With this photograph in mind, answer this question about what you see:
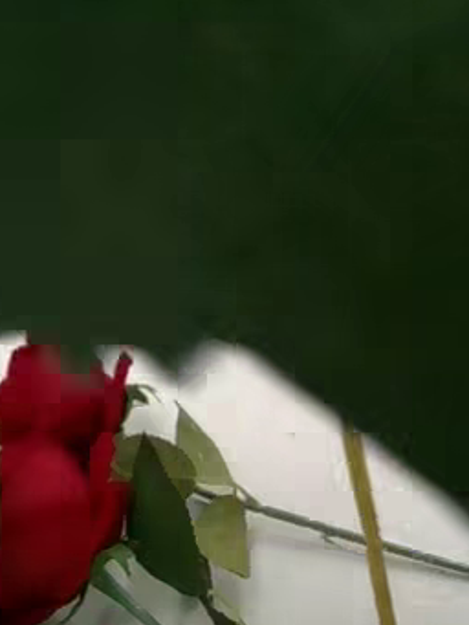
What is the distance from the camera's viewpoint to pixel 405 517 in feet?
1.44

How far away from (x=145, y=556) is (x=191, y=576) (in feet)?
0.07

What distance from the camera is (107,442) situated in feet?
1.05

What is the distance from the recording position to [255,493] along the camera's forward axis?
411 mm

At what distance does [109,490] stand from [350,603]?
0.519ft

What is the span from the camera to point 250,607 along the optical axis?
347 mm

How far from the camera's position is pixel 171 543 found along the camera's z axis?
0.29 m

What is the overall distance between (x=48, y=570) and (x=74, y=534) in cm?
1.7

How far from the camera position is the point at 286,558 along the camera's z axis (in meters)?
0.38

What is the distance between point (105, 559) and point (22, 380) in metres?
0.10

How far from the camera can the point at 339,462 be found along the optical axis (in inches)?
18.07

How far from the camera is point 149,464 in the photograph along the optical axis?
303 millimetres

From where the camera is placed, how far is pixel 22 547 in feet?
0.90

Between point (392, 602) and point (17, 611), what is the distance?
0.21 meters

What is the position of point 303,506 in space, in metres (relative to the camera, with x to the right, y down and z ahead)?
(0.041, 0.115, 0.415)

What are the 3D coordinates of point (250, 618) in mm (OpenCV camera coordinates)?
(8, 151, 342)

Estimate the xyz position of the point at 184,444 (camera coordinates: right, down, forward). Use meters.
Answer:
(-0.027, 0.071, 0.382)
